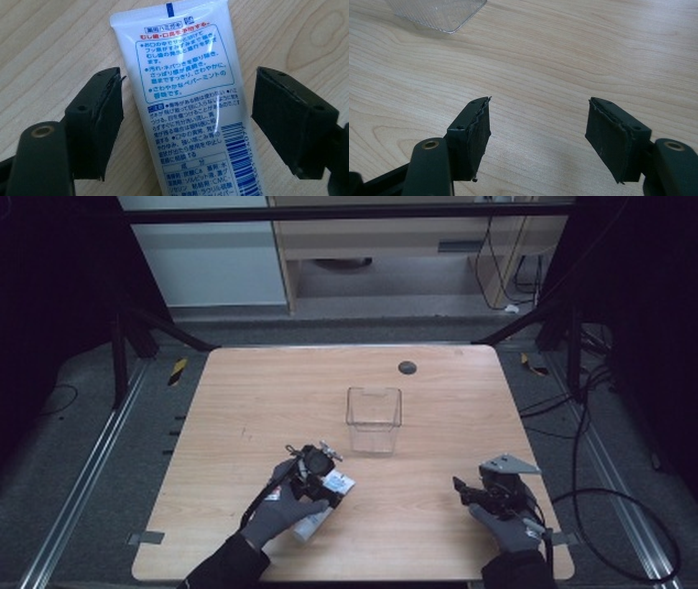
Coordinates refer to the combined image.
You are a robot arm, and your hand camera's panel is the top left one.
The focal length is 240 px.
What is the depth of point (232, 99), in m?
0.10
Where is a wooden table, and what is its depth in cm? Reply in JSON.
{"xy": [12, 4], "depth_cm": 13.0}
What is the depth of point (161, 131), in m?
0.10
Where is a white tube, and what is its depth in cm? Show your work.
Pixel: (188, 104)
Opposite edges: (140, 115), (244, 96)
Apparent size = sqrt((244 - 140)^2 + (115 - 96)^2) = 106 px
Actual size ≈ 4.7 cm
Depth = focal length * actual size / apparent size = 240 * 4.7 / 106 = 10.6 cm
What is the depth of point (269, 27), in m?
0.13
